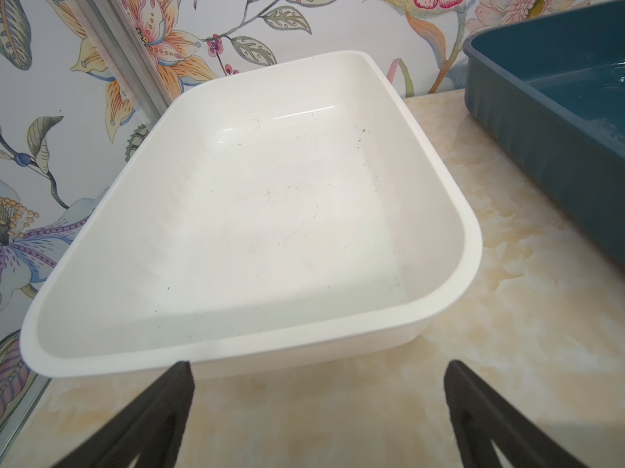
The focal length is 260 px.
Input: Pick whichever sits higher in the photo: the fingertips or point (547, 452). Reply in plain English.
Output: The fingertips are higher in the photo.
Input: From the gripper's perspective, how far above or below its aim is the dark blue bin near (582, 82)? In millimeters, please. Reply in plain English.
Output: Move 92 mm up.
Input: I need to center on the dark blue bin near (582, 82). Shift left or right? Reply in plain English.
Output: Right, that's it.
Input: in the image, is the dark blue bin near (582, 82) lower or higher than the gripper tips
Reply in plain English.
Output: The dark blue bin near (582, 82) is higher in the image.
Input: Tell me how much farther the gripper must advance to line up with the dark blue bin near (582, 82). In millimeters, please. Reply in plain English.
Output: About 286 mm, forward only.
